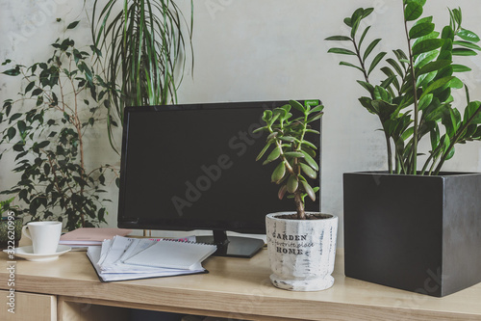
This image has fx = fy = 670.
What's the range from the camera to the monitor stand? I'd say 1.74 m.
Please tell me the depth of the pink notebook seen at <91, 235> as seen from the camera. It's about 1.78 m away.
what depth is the white coffee cup at That's 1.61 m.
